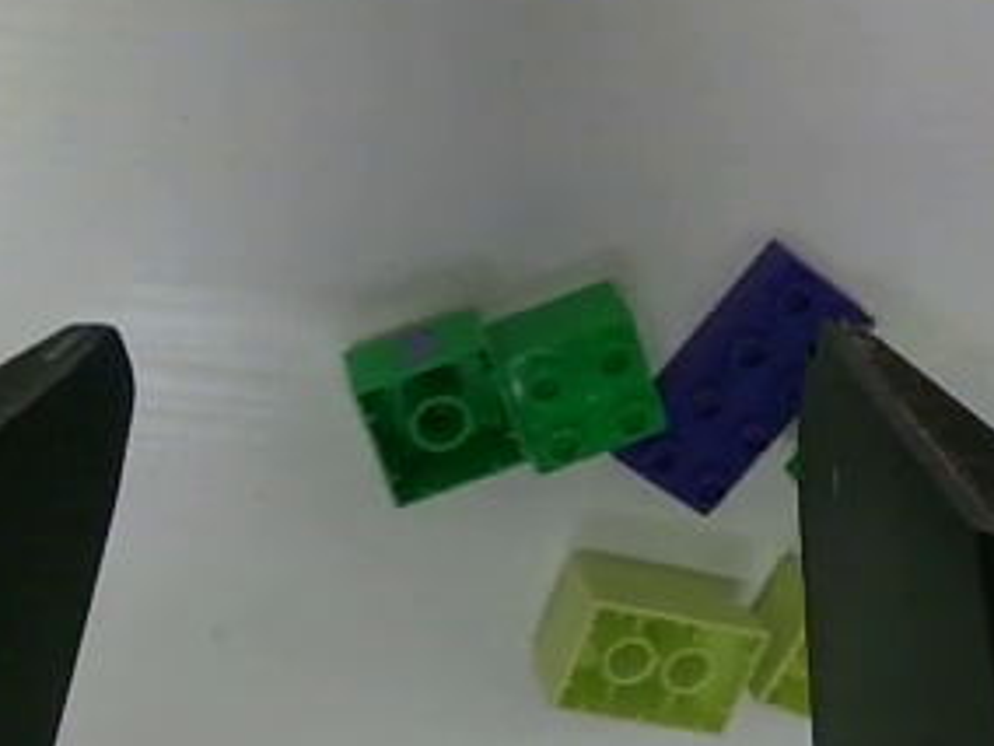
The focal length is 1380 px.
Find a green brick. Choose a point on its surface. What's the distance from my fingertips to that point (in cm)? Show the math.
Where the fingertips would meet: at (412, 366), depth ≈ 14.9 cm
Green brick: at (645, 639), depth ≈ 32.9 cm
Ahead = object depth - fingertip depth = 32.9 - 14.9 = 18.0 cm
Right of the fingertips ≈ 4.8 cm
Down from the fingertips ≈ 8.5 cm
Total distance = √(ahead² + right² + down²) = √(18.0² + 4.8² + 8.5²) = 20.5 cm
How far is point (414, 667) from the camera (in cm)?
34.3
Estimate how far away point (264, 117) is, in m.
0.288
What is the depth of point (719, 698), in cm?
33.9
